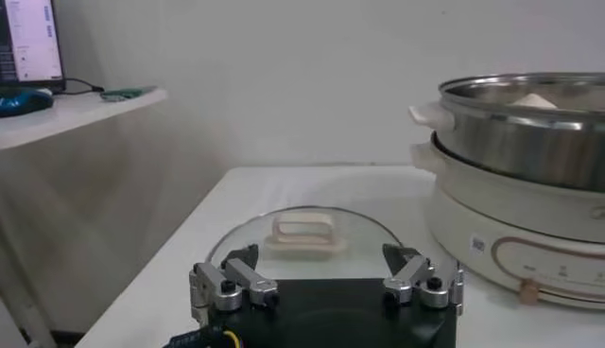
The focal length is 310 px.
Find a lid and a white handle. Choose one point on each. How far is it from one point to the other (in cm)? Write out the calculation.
Lid: at (319, 243), depth ≈ 42.6 cm
White handle: at (429, 115), depth ≈ 38.6 cm
Offset in the image plane ≈ 21.5 cm
Depth offset = 42.6 - 38.6 = 4.0 cm
Straight-line distance = sqrt(offset in the image plane^2 + depth offset^2) = sqrt(21.5^2 + 4.0^2) = 21.9 cm
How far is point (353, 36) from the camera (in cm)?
65.5
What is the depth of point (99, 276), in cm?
104.5
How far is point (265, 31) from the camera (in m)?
0.675
